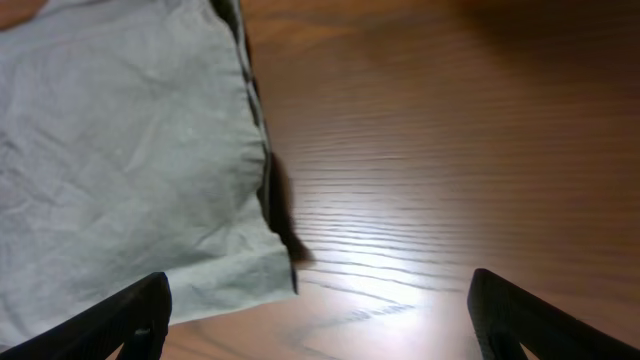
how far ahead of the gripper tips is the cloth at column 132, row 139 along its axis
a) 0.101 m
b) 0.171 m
b)
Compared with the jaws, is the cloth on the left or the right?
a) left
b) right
a)
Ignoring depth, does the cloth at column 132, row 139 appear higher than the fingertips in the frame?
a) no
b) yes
b)
